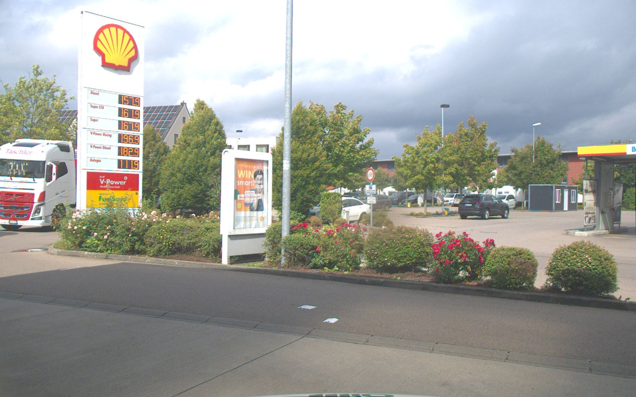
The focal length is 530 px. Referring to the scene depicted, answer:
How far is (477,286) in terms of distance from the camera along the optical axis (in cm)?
911

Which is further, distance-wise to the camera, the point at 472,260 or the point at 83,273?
the point at 83,273

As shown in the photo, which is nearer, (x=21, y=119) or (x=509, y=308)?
(x=509, y=308)

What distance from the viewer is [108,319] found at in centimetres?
716

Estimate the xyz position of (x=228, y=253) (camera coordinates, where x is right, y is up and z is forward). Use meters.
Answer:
(-2.30, -1.35, 12.97)

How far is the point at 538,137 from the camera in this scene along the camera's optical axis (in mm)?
55319

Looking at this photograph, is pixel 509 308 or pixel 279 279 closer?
pixel 509 308

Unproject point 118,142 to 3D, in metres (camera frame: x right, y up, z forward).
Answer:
(-6.66, 1.65, 17.38)

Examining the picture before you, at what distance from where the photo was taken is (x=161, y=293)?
29.5 ft

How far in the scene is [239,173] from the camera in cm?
1315

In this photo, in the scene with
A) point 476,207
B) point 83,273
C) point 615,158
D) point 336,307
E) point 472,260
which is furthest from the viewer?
point 476,207

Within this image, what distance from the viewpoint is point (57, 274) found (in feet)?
37.0

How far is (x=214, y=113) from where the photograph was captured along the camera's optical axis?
1333 inches

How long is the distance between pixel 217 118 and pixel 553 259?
27780 mm

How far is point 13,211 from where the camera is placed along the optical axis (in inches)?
898

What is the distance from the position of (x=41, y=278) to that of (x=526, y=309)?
9001 millimetres

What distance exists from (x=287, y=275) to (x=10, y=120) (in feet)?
229

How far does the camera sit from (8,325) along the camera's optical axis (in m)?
6.76

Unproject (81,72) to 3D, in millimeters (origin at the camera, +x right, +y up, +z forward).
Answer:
(-7571, 3669, 16791)

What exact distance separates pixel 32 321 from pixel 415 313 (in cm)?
501

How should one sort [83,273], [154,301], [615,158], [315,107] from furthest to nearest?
[315,107], [615,158], [83,273], [154,301]

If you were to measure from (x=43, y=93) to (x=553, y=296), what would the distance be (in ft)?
208

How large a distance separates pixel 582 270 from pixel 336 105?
2602 centimetres
